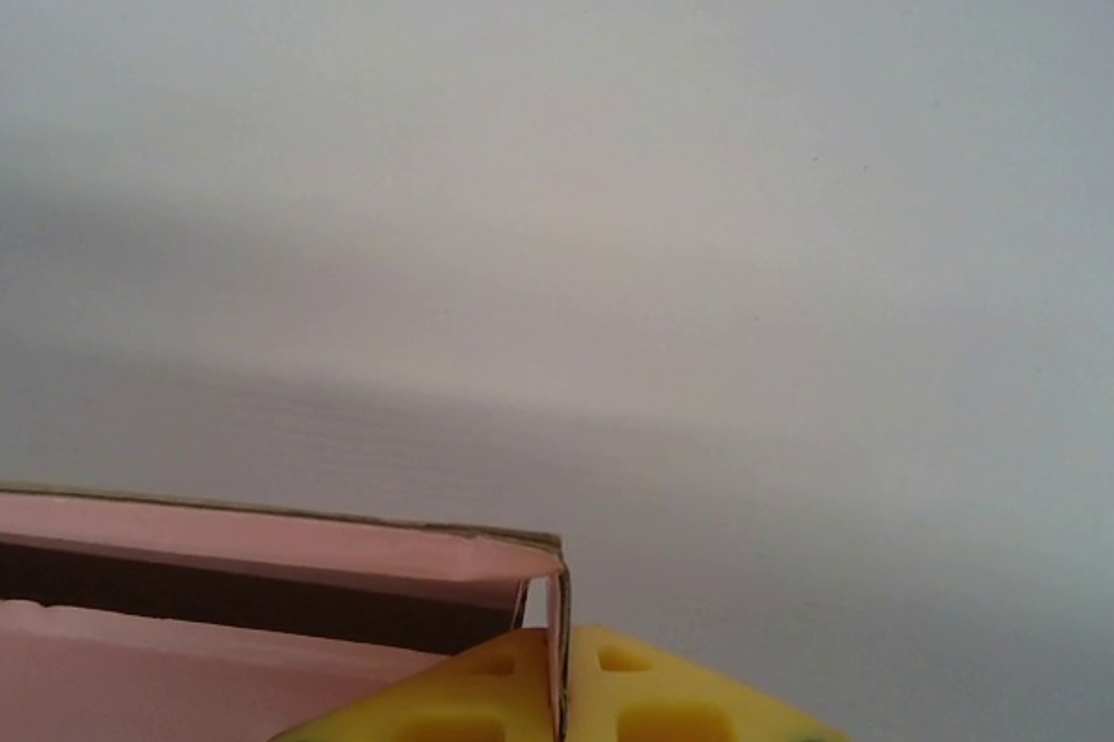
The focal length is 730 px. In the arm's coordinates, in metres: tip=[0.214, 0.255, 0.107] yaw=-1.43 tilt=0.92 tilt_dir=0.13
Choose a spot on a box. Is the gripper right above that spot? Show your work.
Box: at (137, 636)
Where the gripper would land: (549, 701)
Gap right in the picture ≈ -0.079 m
Gap up in the picture ≈ 0.008 m
Picture right, in the arm's axes = (cos(yaw), sin(yaw)) = (cos(-1.43), sin(-1.43)) = (0.140, -0.990)
Picture up, in the arm's axes = (-sin(yaw), cos(yaw)) = (0.990, 0.140)
Move = gap right * picture right + gap up * picture up = -0.079 * (0.140, -0.990) + 0.008 * (0.990, 0.140) = (-0.003, 0.079) m
Target = tip + move = (0.214, 0.255) + (-0.003, 0.079) = (0.211, 0.334) m
Length of the move = sqrt((-0.003)^2 + 0.079^2) = 0.079 m
Lined up (within 0.02 m)? 0.079 >= 0.02, so no
